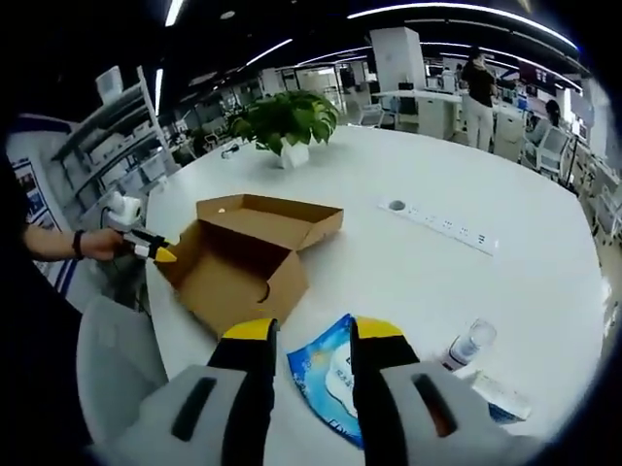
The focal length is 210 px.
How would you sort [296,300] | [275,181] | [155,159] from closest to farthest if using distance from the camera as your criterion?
[296,300] → [275,181] → [155,159]

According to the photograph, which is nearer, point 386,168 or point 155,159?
point 386,168

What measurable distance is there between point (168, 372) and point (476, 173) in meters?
0.922

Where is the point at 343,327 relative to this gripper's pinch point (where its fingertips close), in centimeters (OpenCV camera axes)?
(2.8, 6.6, 10.2)

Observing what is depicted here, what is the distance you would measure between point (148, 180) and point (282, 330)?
7.918ft

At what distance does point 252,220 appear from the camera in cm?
45.3

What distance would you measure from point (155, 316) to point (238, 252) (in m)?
0.261

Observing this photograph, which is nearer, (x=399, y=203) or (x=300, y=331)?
(x=300, y=331)

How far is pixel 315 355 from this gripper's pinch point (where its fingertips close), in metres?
0.123

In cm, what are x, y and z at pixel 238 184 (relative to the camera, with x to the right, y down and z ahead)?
(-28.4, -17.3, 74.8)

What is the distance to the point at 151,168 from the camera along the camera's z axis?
166.0cm

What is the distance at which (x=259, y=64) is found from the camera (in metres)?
4.368

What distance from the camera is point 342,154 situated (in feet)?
2.418

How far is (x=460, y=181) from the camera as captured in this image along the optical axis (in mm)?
461

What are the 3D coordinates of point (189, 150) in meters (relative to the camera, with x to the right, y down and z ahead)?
(-3.171, -2.027, 4.324)

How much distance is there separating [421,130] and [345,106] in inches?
120.56

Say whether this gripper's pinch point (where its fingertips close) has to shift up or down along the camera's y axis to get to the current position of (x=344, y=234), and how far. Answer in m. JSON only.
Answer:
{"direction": "up", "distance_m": 0.045}

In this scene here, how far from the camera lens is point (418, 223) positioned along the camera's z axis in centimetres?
38.2

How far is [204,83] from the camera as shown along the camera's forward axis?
4.036 m

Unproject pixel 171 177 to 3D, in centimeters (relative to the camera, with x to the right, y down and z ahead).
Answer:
(-112.6, -41.9, 132.6)

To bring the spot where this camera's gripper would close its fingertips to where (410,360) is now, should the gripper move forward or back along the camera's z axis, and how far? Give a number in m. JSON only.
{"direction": "back", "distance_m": 0.065}

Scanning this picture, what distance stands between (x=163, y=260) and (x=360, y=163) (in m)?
0.626

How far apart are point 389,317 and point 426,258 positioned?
13.0 centimetres

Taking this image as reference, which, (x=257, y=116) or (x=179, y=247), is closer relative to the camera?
(x=179, y=247)

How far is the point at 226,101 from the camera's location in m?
4.634

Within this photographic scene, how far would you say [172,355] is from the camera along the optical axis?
0.259m

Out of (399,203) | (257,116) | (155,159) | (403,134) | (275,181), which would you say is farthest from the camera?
(155,159)
